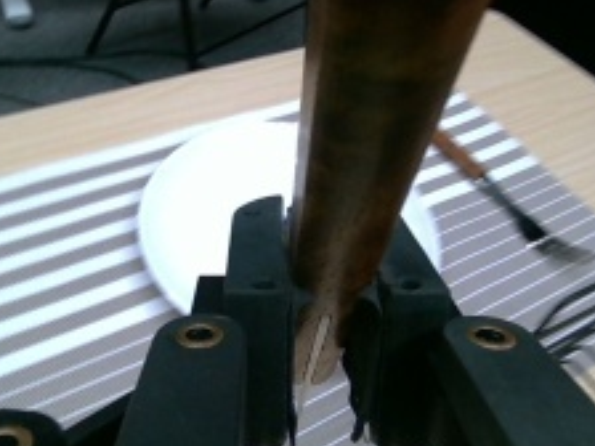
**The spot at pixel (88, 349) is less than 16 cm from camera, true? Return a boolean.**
false

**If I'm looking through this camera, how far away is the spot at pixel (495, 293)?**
It's about 39.9 cm away.

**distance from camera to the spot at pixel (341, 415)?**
Roughly 32.2 cm from the viewpoint.

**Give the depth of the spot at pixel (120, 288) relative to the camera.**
I'd estimate 35.2 cm.

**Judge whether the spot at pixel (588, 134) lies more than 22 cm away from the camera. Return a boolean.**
true

